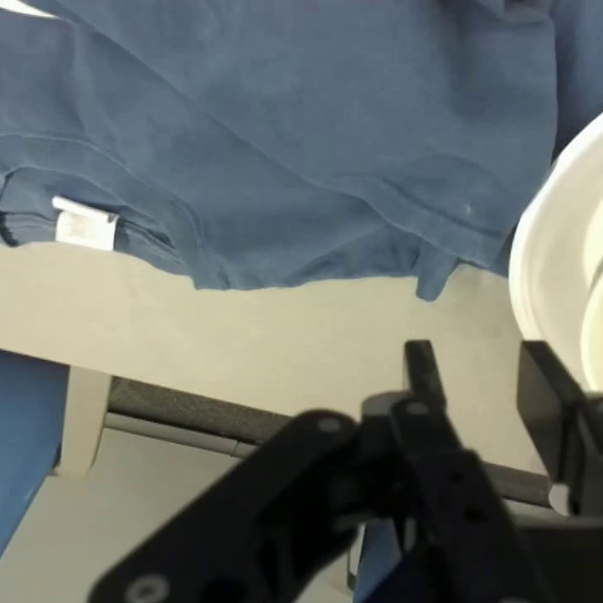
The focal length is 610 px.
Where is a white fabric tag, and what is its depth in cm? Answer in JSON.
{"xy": [84, 223], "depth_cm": 37.1}
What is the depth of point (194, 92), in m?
0.309
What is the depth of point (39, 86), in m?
0.326
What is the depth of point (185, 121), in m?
0.320
